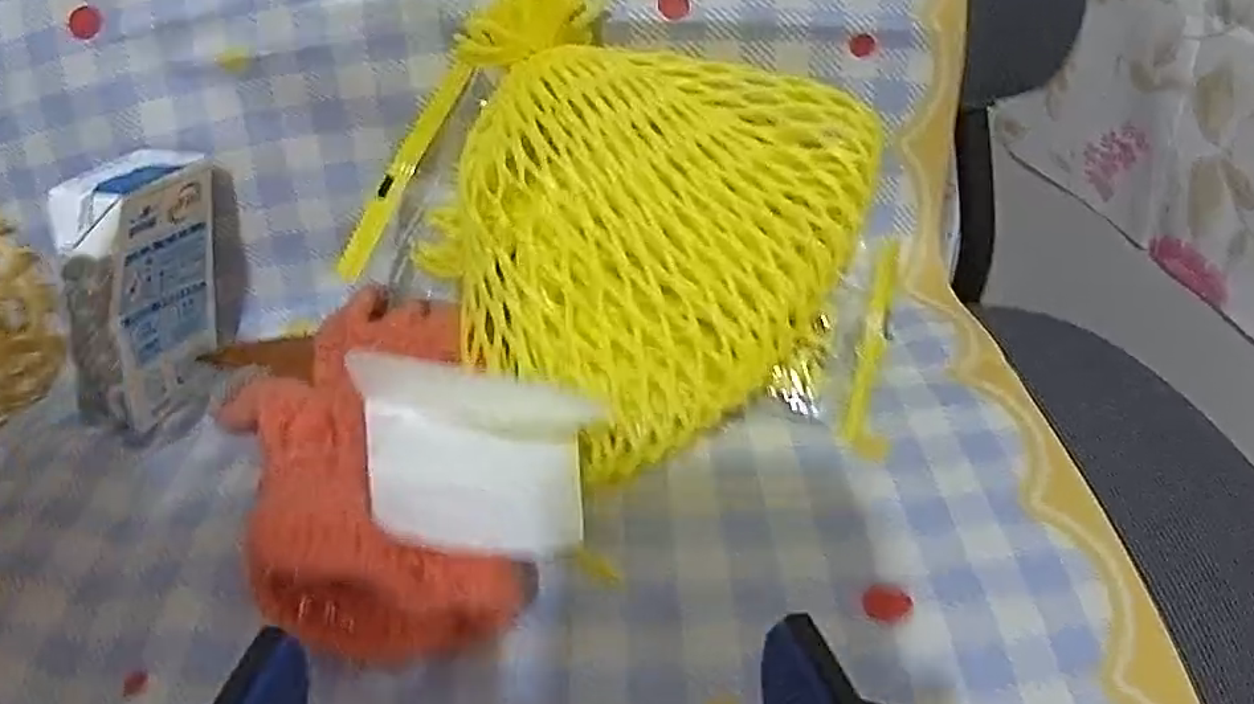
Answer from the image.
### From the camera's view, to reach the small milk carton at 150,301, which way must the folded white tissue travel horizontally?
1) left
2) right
1

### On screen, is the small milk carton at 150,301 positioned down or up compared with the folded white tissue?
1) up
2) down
1

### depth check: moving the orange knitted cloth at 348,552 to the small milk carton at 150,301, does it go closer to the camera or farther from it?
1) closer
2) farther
2

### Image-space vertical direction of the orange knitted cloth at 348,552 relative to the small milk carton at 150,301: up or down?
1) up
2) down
2

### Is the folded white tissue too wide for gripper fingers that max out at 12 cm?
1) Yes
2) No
2

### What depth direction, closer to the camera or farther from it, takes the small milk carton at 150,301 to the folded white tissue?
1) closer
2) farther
1

